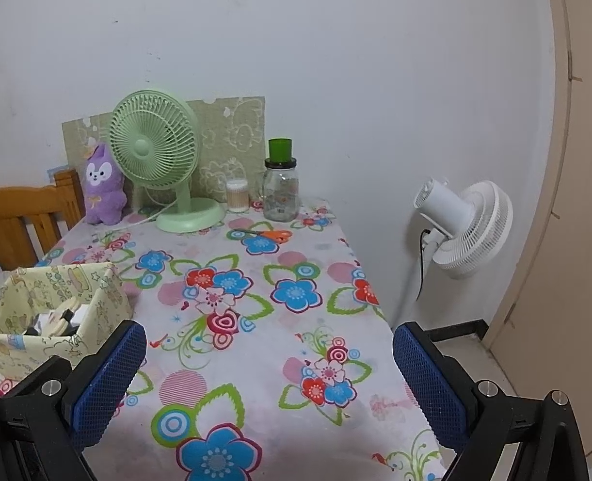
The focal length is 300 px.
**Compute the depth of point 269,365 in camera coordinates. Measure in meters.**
0.340 meters

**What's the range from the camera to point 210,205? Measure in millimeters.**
712 millimeters

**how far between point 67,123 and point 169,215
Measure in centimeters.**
44.0 centimeters

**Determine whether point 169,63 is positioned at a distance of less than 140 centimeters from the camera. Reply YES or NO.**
YES

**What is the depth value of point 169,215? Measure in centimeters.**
66.7 centimeters

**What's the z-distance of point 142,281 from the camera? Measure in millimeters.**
471 millimeters

